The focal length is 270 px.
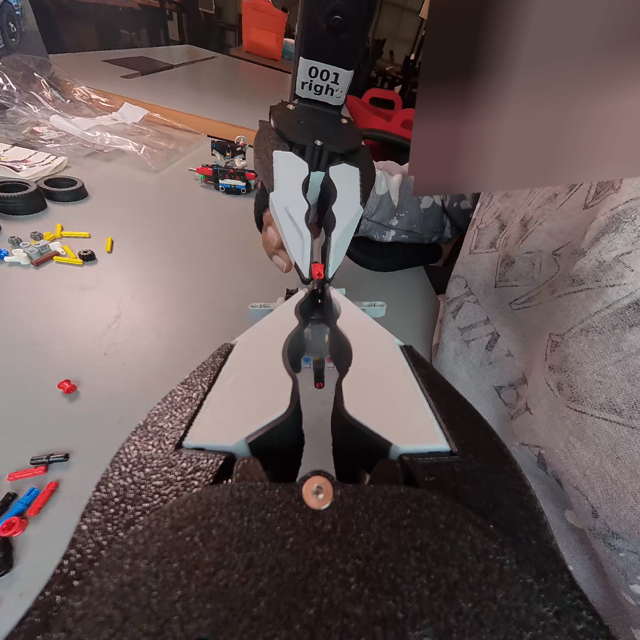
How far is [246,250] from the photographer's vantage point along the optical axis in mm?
341

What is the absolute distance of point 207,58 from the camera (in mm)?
1109

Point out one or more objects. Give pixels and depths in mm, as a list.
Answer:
- grey table (173, 329): 237 mm
- red bush (317, 270): 159 mm
- partly built chassis (227, 171): 412 mm
- plastic bag (86, 117): 449 mm

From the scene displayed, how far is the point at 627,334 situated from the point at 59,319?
0.391 meters

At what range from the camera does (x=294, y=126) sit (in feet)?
0.656

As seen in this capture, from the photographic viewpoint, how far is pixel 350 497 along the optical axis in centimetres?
5.1

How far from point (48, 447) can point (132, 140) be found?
48.6 centimetres

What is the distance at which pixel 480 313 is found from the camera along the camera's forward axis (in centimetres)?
24.3

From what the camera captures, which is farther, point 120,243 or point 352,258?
point 352,258

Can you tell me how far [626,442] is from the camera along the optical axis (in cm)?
14.4

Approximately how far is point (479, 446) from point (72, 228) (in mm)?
411

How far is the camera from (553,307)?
189mm

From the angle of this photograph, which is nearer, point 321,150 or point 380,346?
point 380,346

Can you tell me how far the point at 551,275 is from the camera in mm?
195

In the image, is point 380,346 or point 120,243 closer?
point 380,346

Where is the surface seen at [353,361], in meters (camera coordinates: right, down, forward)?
(0.011, 0.014, 0.089)

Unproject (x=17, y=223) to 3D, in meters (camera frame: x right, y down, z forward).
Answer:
(-0.319, -0.101, 0.283)

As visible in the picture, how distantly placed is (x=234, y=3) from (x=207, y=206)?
5.541 m
